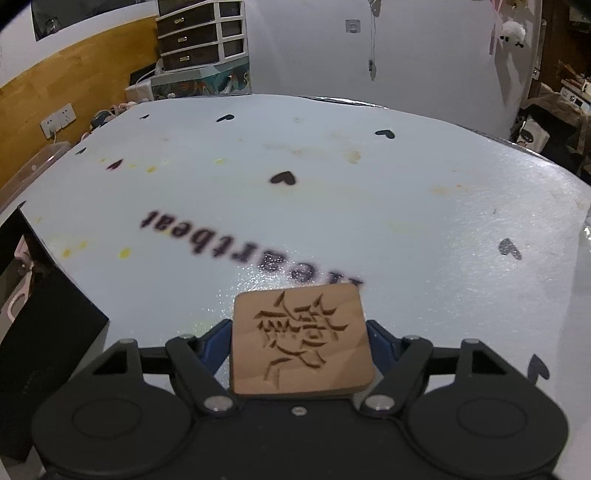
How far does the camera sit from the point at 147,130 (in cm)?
41.9

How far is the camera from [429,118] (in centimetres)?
38.1

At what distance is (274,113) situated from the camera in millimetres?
399

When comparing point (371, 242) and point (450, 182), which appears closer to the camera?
point (371, 242)

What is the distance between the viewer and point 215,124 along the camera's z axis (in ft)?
1.281

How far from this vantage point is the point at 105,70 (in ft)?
2.624

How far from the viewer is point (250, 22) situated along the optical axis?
0.838 meters

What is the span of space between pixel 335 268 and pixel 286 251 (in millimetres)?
40

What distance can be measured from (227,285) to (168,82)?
112.3cm

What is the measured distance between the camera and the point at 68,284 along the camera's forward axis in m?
0.132

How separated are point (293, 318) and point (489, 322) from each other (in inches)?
5.58

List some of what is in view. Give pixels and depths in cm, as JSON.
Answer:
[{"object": "bench", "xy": [406, 207], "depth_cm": 23.8}, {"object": "wooden tile", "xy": [300, 341], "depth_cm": 12.4}]

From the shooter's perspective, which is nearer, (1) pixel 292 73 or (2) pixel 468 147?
(2) pixel 468 147

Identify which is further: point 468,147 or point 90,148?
point 90,148

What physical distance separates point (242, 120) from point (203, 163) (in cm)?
13.3

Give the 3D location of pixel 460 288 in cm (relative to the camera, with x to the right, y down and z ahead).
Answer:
(11.8, 2.4, 17.9)

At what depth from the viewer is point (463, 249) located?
0.667 ft

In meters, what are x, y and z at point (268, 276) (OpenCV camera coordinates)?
(-0.024, 0.014, 0.197)
